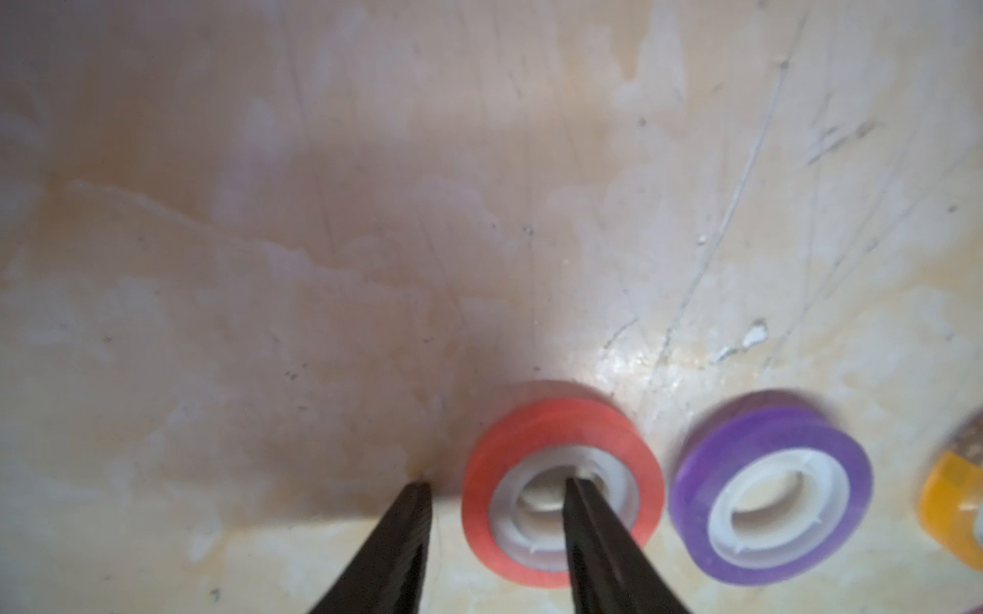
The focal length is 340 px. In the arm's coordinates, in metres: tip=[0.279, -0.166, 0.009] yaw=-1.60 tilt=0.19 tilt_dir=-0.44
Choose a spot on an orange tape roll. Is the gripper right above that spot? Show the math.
Orange tape roll: pixel (561, 438)
Going straight down, the gripper lands at: (495, 497)
Error right in the image ≈ 0.015 m
Error up in the image ≈ 0.021 m
Image right, in the arm's axes = (cos(yaw), sin(yaw)) = (cos(-1.60), sin(-1.60)) = (-0.029, -1.000)
Image up, in the arm's axes = (-sin(yaw), cos(yaw)) = (1.000, -0.029)
Move = error right · image right + error up · image up = 0.015 · (-0.029, -1.000) + 0.021 · (1.000, -0.029) = (0.021, -0.016) m
Target = tip + move = (0.279, -0.166) + (0.021, -0.016) = (0.300, -0.182) m
Length of the move = √(0.021² + (-0.016)²) = 0.026 m
Lined up (within 0.02 m)? 0.026 ≥ 0.02, so no
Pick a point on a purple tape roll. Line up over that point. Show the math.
Purple tape roll: pixel (759, 546)
Going straight down, the gripper lands at: (495, 497)
Error right in the image ≈ 0.079 m
Error up in the image ≈ -0.020 m
Image right, in the arm's axes = (cos(yaw), sin(yaw)) = (cos(-1.60), sin(-1.60)) = (-0.029, -1.000)
Image up, in the arm's axes = (-sin(yaw), cos(yaw)) = (1.000, -0.029)
Move = error right · image right + error up · image up = 0.079 · (-0.029, -1.000) + (-0.020) · (1.000, -0.029) = (-0.022, -0.078) m
Target = tip + move = (0.279, -0.166) + (-0.022, -0.078) = (0.257, -0.244) m
Length of the move = √((-0.022)² + (-0.078)²) = 0.081 m
Lined up before the move (within 0.02 m)? 0.081 ≥ 0.02, so no
